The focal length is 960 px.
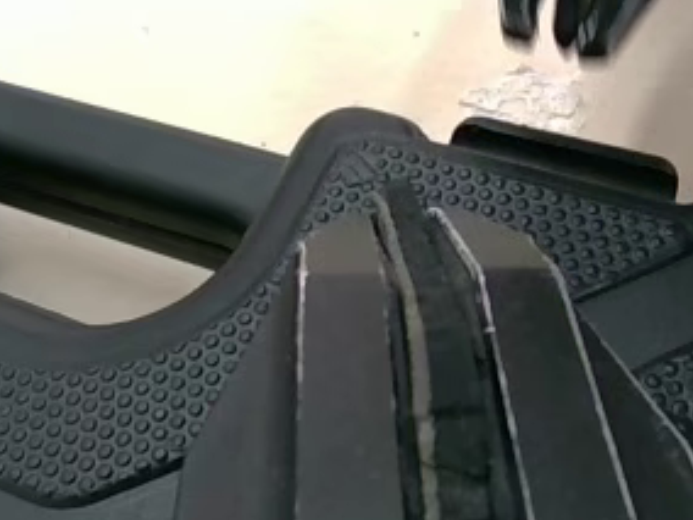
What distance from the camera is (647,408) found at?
0.223 ft

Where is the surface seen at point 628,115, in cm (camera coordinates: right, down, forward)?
(5.3, -2.7, 18.0)

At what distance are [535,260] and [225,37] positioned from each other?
116 millimetres

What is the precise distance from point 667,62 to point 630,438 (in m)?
0.142

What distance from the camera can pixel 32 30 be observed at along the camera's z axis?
19.2cm

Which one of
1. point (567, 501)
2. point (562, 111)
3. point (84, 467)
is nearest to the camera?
point (567, 501)

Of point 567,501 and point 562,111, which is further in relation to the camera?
point 562,111

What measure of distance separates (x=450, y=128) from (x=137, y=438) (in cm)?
8.4

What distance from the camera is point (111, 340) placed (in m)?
0.103

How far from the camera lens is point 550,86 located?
0.163 metres

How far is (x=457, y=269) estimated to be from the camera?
0.078 m

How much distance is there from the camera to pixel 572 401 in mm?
64

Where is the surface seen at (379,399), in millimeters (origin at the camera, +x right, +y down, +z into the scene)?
(2, 9, 61)

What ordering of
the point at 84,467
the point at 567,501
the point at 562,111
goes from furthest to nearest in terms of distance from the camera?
1. the point at 562,111
2. the point at 84,467
3. the point at 567,501

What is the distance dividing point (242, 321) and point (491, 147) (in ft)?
0.127

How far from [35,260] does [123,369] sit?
0.252 ft

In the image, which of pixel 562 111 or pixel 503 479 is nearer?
pixel 503 479

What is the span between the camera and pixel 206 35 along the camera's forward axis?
0.604 feet

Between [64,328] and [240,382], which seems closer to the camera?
[240,382]

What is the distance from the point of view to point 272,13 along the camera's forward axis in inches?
7.29

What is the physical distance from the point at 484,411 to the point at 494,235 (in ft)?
0.096

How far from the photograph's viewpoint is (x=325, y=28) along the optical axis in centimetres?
18.1

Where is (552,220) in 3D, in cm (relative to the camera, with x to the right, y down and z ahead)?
(2.3, -0.4, 10.7)
